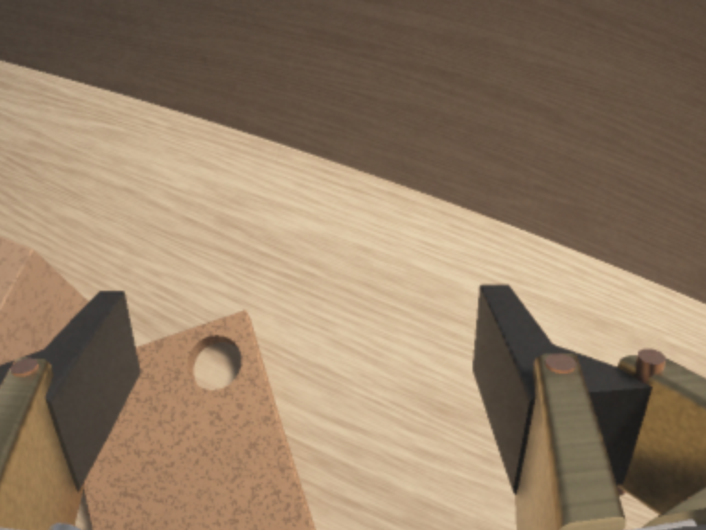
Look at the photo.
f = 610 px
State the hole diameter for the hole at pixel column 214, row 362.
0.9 inches.
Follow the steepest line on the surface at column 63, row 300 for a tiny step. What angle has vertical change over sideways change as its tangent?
90°.
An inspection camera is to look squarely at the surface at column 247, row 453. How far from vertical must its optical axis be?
0°.
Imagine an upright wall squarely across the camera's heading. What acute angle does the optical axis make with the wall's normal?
63°.
